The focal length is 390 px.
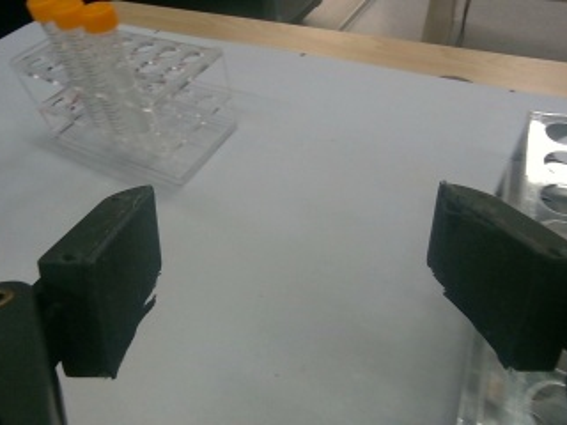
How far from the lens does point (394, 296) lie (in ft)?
0.734

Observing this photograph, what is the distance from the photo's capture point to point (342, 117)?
0.335 meters

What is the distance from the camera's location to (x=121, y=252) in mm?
78

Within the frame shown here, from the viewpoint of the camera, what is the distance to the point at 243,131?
1.086 ft

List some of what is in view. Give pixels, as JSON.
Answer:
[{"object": "clear plastic rack", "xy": [192, 68]}]

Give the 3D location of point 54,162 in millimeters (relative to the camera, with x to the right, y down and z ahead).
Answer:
(-198, -44, 321)

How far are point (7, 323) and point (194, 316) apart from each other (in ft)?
0.559

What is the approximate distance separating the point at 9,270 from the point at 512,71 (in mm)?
477

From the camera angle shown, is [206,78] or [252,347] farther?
[206,78]

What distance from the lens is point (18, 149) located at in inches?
13.19

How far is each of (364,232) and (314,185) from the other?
55 mm

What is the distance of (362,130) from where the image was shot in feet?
1.056

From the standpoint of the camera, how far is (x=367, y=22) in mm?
1939

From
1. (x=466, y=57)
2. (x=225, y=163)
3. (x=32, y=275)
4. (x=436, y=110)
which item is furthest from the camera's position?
(x=466, y=57)

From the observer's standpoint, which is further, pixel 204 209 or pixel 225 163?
pixel 225 163

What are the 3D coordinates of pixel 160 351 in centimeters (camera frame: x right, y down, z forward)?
(-6.8, 7.7, 21.0)

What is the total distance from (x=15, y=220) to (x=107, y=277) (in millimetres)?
269

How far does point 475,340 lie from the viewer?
200 mm
